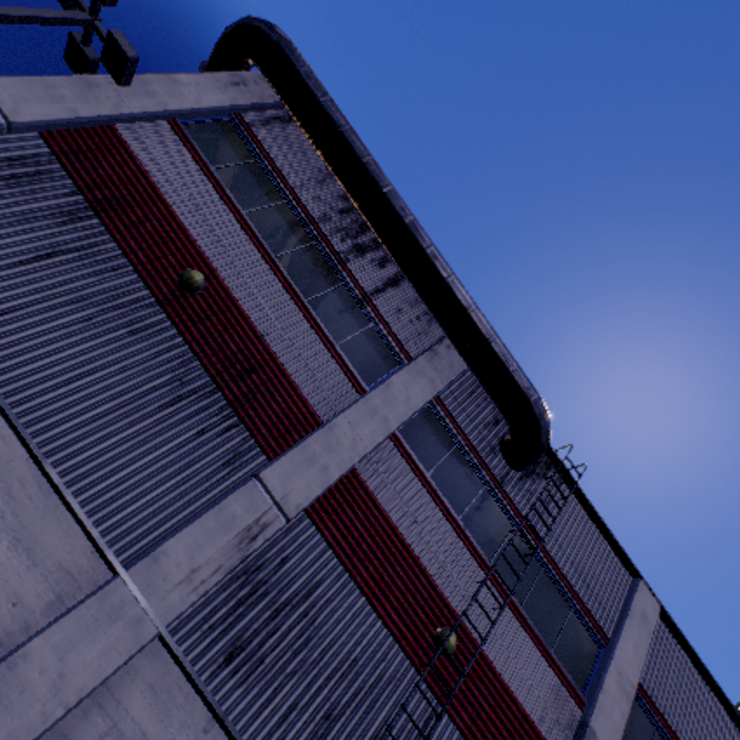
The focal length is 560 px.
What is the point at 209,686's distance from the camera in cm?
750

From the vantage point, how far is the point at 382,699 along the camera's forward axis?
893cm

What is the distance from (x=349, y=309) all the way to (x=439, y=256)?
2.40m

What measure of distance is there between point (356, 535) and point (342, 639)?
177 cm

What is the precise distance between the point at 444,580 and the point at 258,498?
426 centimetres

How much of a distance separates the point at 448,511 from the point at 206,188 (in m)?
8.33

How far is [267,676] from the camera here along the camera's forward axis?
802cm

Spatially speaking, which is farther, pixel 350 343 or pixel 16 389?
pixel 350 343

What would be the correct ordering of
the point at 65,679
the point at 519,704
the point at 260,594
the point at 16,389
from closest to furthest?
1. the point at 65,679
2. the point at 16,389
3. the point at 260,594
4. the point at 519,704

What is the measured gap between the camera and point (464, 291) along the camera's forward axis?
12.9 metres

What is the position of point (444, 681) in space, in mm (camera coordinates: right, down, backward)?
(1334, 5568, -9783)

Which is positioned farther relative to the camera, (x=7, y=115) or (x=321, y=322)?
(x=321, y=322)

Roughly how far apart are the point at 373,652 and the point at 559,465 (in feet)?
24.0

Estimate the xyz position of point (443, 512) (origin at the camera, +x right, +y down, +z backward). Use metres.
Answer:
(1.52, 2.98, -11.52)

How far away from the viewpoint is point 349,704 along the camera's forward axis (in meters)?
8.56

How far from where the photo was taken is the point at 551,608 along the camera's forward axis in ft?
40.7

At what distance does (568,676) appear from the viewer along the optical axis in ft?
38.2

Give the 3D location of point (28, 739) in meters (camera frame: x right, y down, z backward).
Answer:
(-3.81, 4.12, -6.00)

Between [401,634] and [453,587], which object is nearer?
[401,634]

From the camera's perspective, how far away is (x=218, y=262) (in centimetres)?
1085

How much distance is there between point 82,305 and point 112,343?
76cm

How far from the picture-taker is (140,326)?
30.3ft

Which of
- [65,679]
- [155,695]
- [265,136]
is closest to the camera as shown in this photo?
[65,679]
